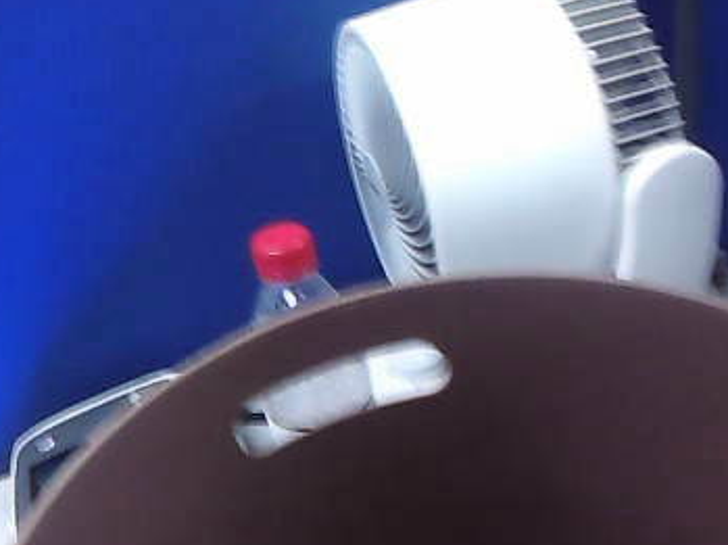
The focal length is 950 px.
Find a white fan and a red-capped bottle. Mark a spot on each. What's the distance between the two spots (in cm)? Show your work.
White fan: at (512, 128), depth ≈ 47.3 cm
Red-capped bottle: at (286, 266), depth ≈ 49.0 cm
Offset across the image ≈ 13.2 cm
Depth offset = 49.0 − 47.3 = 1.7 cm
Distance = √(offset across the image² + depth offset²) = √(13.2² + 1.7²) = 13.3 cm
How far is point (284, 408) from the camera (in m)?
0.291
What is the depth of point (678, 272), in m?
0.514
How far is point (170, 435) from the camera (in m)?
0.263
